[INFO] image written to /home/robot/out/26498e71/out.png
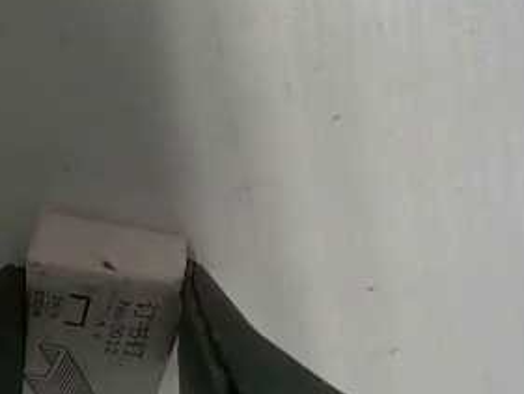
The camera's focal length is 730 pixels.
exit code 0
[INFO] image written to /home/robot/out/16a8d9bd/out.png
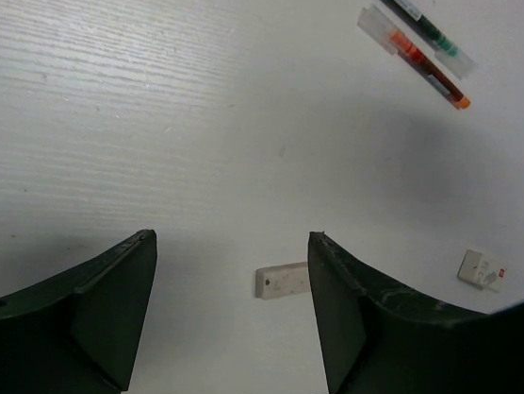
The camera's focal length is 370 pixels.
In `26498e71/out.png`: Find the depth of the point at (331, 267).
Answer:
6.0 in
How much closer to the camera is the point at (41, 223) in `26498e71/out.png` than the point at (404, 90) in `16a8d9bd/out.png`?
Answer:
7.1 in
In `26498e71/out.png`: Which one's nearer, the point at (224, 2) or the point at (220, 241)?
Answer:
the point at (224, 2)
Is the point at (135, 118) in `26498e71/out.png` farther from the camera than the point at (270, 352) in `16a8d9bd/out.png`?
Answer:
no
